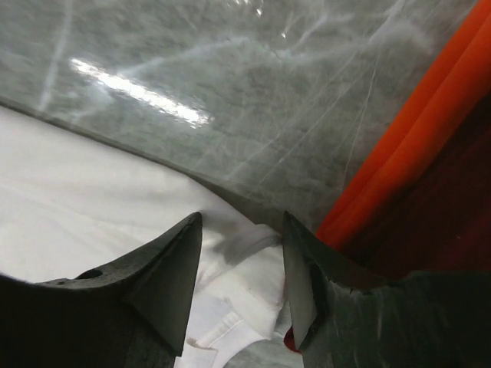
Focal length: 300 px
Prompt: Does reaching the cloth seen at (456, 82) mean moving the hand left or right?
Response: right

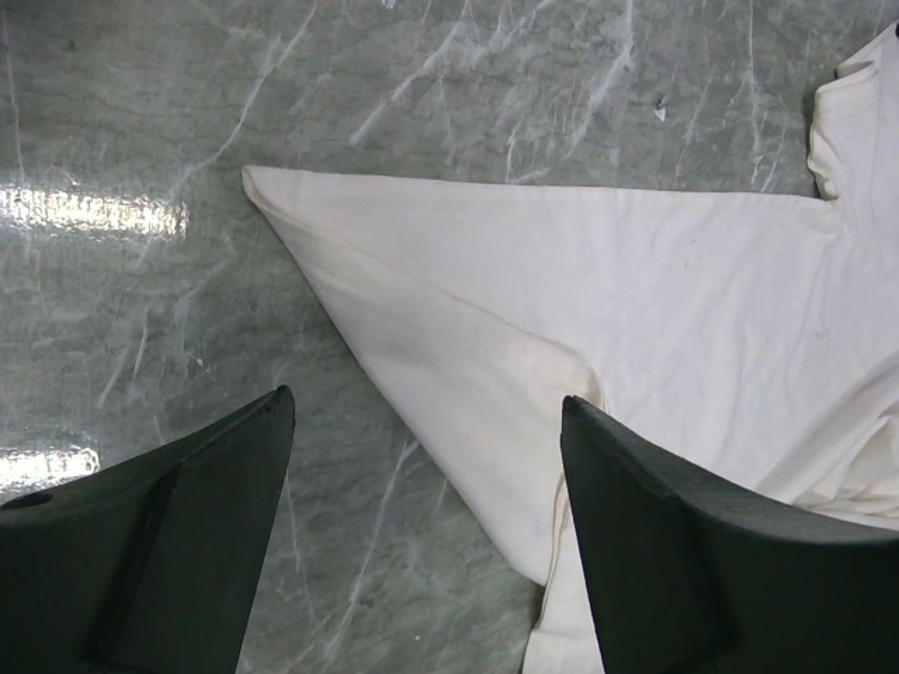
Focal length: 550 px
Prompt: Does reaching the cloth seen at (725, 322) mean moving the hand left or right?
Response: right

